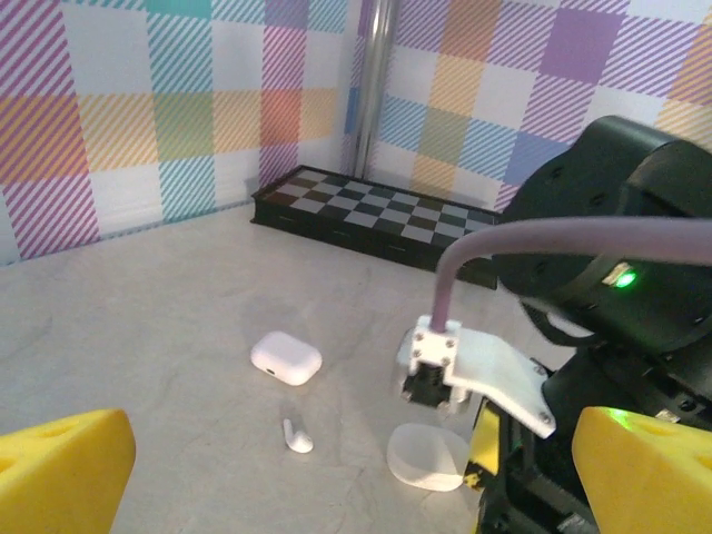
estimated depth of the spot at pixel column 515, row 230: 114 mm
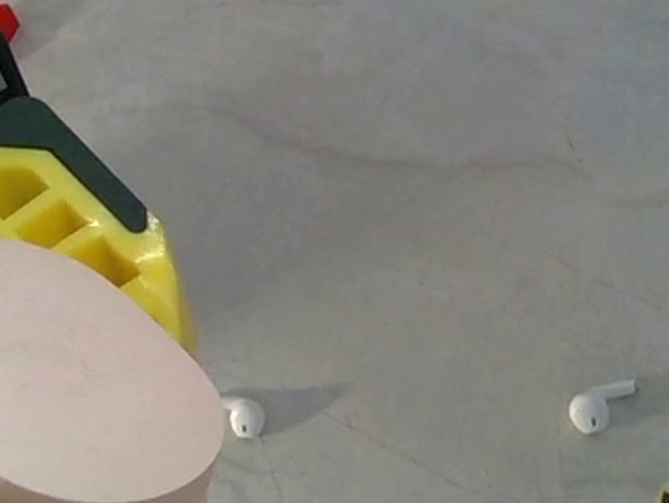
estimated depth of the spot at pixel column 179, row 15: 546 mm
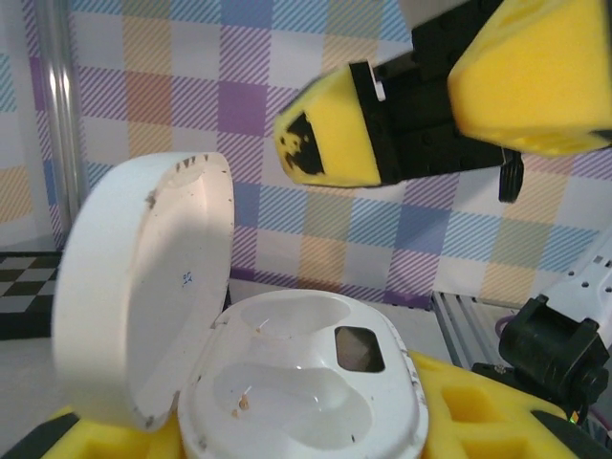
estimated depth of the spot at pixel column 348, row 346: 68 mm
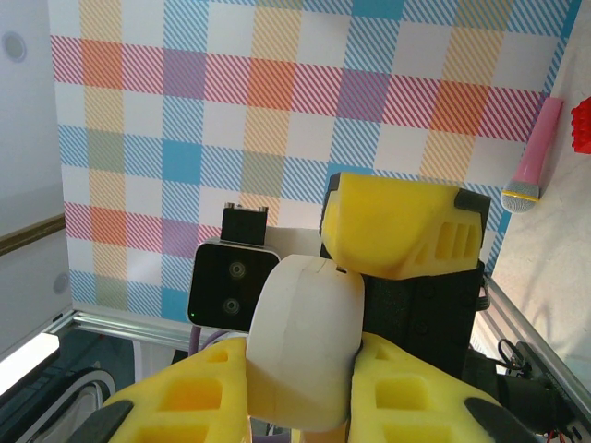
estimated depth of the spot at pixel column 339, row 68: 664 mm
